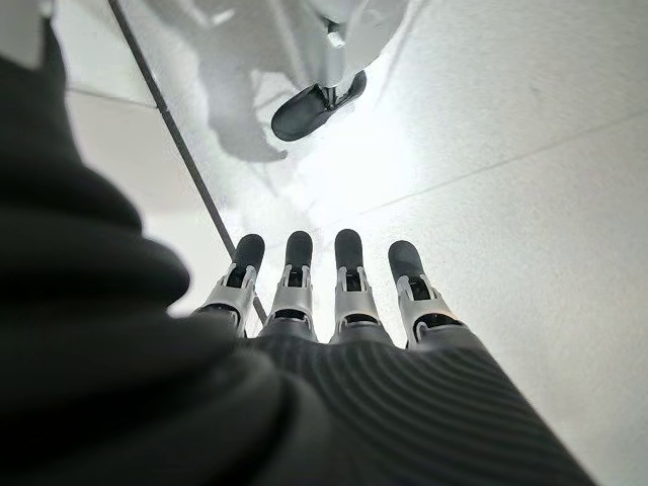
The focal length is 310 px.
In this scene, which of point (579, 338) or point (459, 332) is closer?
point (459, 332)

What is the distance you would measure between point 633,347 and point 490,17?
26.81 inches

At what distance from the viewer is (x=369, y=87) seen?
552mm

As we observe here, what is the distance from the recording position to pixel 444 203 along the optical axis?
589 millimetres

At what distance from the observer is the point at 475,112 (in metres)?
0.558

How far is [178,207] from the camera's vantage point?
1.430ft

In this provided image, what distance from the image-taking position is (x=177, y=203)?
436mm

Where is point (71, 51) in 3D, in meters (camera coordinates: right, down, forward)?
(-0.232, -0.173, 0.329)

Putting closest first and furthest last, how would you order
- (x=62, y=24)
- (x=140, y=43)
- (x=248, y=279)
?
(x=248, y=279)
(x=62, y=24)
(x=140, y=43)

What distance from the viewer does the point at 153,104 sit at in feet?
1.542

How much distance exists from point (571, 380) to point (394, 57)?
711 millimetres

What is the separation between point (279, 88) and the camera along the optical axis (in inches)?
21.92

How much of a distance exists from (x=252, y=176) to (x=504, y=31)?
48.0 centimetres

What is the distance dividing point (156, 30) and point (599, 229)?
85.5cm

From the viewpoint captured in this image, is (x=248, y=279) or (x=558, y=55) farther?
(x=558, y=55)

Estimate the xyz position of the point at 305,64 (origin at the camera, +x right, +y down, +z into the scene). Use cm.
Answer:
(0.5, -27.0, 54.7)

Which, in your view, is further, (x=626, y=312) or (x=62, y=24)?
(x=626, y=312)

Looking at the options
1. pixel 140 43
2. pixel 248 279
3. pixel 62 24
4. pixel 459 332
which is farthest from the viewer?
pixel 140 43

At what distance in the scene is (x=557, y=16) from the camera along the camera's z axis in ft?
1.729

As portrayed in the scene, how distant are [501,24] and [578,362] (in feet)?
2.122

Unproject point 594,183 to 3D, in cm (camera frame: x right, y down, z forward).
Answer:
(51.9, -6.9, 57.9)

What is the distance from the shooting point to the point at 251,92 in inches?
21.98

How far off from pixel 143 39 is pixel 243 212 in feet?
1.064
